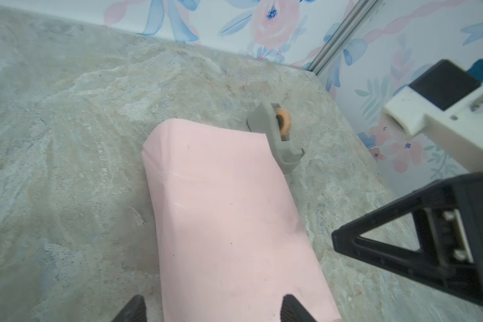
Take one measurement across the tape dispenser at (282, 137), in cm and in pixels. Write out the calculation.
Real size ≈ 11.7 cm
Edges: (257, 106), (300, 160)
Size in pixels = sqrt((300 - 257)^2 + (160 - 106)^2) = 69 px
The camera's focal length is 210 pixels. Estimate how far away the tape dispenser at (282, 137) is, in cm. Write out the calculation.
Depth = focal length * real size / size in pixels = 210 * 11.7 / 69 = 35.6 cm
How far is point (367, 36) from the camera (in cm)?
58.4
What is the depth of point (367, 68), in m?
0.591
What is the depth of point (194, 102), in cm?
37.2
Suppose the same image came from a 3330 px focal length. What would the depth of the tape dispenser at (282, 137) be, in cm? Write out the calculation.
Depth = focal length * real size / size in pixels = 3330 * 11.7 / 69 = 564.7 cm
